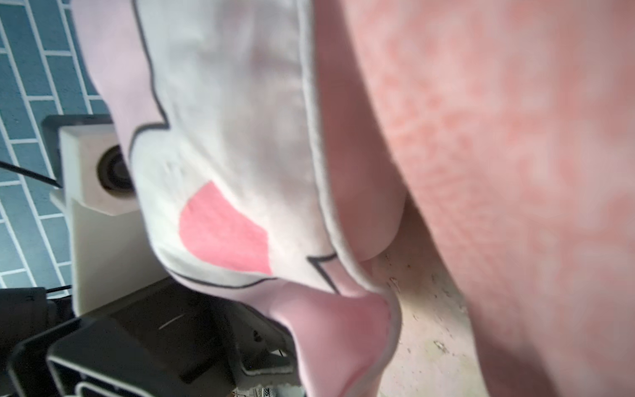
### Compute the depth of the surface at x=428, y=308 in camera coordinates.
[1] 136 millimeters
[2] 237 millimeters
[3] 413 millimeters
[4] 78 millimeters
1

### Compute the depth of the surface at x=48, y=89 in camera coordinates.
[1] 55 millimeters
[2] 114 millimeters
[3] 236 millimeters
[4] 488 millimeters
4

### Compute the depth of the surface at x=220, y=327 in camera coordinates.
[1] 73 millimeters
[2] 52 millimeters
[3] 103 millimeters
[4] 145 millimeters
4

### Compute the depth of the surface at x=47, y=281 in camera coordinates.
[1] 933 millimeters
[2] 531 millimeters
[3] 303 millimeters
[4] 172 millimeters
2

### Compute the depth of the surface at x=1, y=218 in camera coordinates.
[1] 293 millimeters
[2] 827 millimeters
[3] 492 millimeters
3

